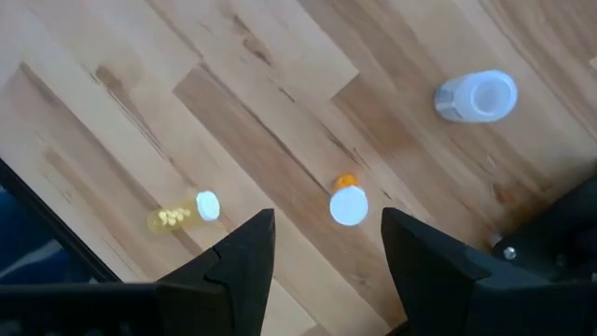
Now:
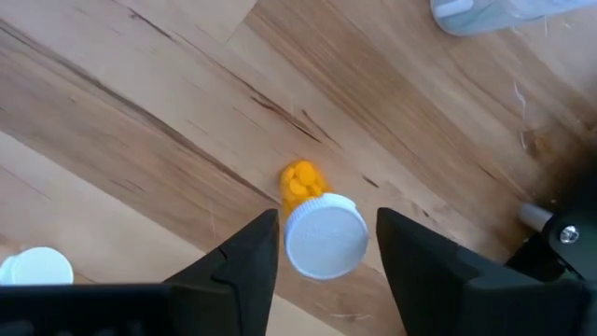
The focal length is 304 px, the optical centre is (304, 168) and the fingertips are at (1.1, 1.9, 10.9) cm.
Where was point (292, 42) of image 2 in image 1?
[355, 112]
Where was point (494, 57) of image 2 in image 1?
[474, 136]
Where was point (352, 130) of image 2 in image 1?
[380, 163]
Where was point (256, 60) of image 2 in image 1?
[334, 119]
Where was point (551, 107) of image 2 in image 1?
[513, 172]
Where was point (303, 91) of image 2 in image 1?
[356, 138]
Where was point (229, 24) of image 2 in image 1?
[324, 100]
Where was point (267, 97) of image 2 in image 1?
[337, 138]
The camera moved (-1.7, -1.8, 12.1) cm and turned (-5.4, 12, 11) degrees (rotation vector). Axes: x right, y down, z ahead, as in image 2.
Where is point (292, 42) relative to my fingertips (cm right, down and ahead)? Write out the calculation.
Same point in image 1: (355, 112)
Lens distortion: small
With the camera's turn undone = (355, 112) rotated by (5.4, -12, -11) degrees = (277, 80)
Shift in y = 80 − 42 = 38 px
Pixels from centre = 80 − 168 = -88 px
Depth = (focal length × move down − pixels from centre × move ahead) ÷ shift = (304 × (-1.8) − (-88) × 12.1) ÷ 38 = (-547.2 − (-1064.8)) ÷ 38 = 517.6 ÷ 38 = 13.6 cm
Right of the camera = (x − centre x) × depth ÷ focal length = (292 − 304) × 13.6 ÷ 304 = -0.5 cm
Down from the camera = (y − centre y) × depth ÷ focal length = (42 − 168) × 13.6 ÷ 304 = -5.6 cm
Offset = (right, down, depth) − fingertips = (-0.5, -5.6, 13.6) − (1.1, 1.9, 10.9) = (-1.6, -7.5, 2.7) cm
Would closing now pinch that exact spot? no
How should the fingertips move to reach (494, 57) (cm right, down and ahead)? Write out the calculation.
Same point in image 1: (474, 136)
Lens distortion: small
With the camera's turn undone = (474, 136) rotated by (5.4, -12, -11) degrees = (390, 87)
Shift in x = 390 − 494 = -104 px
Pixels from centre = 390 − 304 = 86 px
Depth = (focal length × move right − pixels from centre × move ahead) ÷ shift = (304 × (-1.7) − 86 × 12.1) ÷ (-104) = (-516.8 − 1040.6) ÷ (-104) = -1557.4 ÷ (-104) = 15.0 cm
Right of the camera ≈ 9.5 cm
Down from the camera ≈ -5.6 cm
Offset = (right, down, depth) − fingertips = (9.5, -5.6, 15.0) − (1.1, 1.9, 10.9) = (8.4, -7.5, 4.1) cm
Would closing now pinch that exact spot? no
